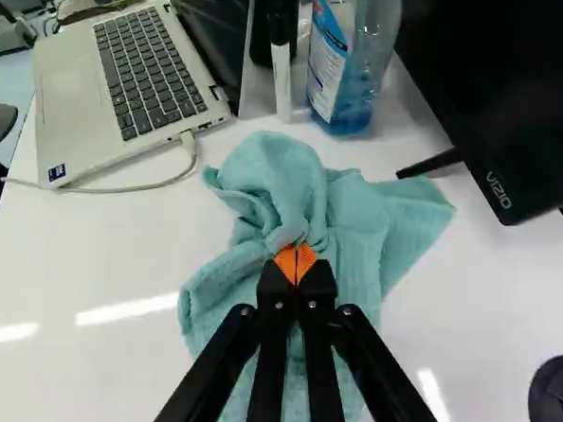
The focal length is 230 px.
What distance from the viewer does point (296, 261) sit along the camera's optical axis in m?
0.14

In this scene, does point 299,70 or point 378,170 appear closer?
point 378,170

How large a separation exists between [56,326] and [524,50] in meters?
0.42

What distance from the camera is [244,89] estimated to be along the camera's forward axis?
25.9 centimetres

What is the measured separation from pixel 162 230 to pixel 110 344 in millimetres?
105

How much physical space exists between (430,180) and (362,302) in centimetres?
15.2

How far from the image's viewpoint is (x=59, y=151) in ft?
0.88

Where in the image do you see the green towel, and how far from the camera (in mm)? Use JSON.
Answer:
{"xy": [281, 182], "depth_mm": 159}

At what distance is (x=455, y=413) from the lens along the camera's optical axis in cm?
16.0

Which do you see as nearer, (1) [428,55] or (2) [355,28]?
(2) [355,28]

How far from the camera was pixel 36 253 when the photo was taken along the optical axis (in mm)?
231

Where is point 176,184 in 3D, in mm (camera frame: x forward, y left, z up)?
(257, 115, 30)

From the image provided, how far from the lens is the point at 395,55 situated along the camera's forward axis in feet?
1.09

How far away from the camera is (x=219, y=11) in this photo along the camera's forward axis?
0.811 ft

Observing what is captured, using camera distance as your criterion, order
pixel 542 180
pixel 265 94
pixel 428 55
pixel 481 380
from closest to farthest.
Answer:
1. pixel 542 180
2. pixel 481 380
3. pixel 428 55
4. pixel 265 94

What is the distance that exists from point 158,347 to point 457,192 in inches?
12.83

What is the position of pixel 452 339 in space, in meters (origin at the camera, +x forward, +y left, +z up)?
(0.180, -0.145, -0.109)

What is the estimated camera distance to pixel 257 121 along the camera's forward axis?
0.29 meters
